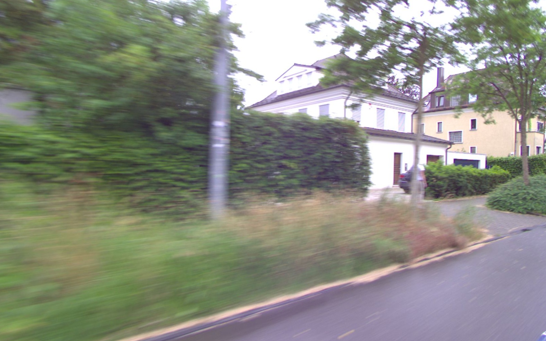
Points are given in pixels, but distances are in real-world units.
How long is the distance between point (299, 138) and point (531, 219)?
7323mm

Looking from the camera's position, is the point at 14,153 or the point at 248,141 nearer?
the point at 14,153

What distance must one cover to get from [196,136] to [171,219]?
192 centimetres

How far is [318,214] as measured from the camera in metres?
5.73

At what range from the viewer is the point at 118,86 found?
6.99m

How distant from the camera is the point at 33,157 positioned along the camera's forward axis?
5.92 m

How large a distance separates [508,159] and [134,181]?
113 ft

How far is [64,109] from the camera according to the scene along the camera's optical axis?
6531 millimetres

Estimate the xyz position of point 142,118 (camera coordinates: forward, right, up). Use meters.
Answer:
(7.45, -2.85, 1.11)

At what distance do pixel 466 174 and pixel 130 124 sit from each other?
13.9 meters

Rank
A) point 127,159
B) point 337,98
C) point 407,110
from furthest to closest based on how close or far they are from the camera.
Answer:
point 407,110 > point 337,98 > point 127,159

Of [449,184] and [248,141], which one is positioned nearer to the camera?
[248,141]

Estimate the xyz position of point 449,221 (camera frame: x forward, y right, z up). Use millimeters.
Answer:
(6894, 3679, -1018)

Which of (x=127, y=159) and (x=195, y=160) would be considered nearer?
(x=127, y=159)

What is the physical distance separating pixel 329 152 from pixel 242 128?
279 centimetres

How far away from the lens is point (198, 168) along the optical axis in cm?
766

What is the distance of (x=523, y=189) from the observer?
1156 centimetres

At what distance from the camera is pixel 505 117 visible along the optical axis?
34.1 m

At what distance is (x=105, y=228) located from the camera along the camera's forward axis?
676cm

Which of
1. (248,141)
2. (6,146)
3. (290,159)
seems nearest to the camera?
(6,146)

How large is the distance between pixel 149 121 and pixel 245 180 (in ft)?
9.31

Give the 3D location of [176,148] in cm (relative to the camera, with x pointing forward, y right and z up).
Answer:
(733, -207, 46)

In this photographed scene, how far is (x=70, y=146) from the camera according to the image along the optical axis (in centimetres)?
622
